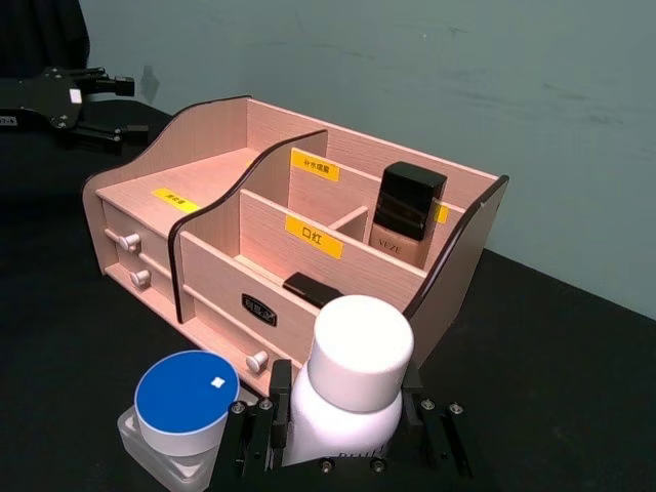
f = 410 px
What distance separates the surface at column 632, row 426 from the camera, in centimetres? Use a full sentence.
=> Measured from the camera, the surface at column 632, row 426 is 29 centimetres away.
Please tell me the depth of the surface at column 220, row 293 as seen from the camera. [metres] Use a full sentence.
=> Measured from the camera, the surface at column 220, row 293 is 0.27 metres away.
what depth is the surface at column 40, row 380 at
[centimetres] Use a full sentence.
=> Relative to the camera, the surface at column 40, row 380 sits at a depth of 27 centimetres.
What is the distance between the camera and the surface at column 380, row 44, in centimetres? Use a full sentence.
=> The estimated depth of the surface at column 380, row 44 from the camera is 48 centimetres.
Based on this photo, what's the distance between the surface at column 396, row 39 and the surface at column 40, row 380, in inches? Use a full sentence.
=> The vector from the surface at column 396, row 39 to the surface at column 40, row 380 has a length of 19 inches.
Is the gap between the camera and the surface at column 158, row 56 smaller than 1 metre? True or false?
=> True
